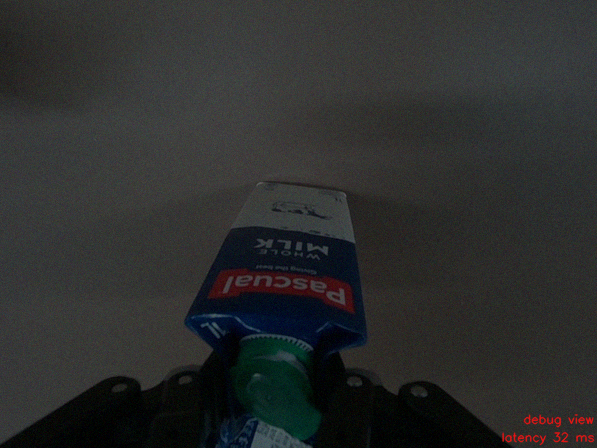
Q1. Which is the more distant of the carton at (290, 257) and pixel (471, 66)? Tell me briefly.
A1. Probably pixel (471, 66).

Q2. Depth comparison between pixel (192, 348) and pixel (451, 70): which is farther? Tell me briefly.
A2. That's pixel (192, 348).

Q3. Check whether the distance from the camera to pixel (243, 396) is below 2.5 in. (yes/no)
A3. no

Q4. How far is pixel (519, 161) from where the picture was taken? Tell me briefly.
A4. Roughly 11.7 in from the viewpoint.

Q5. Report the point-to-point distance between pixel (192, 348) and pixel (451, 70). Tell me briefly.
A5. About 13.4 in.

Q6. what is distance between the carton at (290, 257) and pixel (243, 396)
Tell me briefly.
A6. About 2.5 in, straight-line.

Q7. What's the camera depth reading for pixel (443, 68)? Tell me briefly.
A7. Pixel (443, 68) sits about 10.9 in away.

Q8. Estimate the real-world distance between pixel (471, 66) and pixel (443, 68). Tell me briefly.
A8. 0.8 in

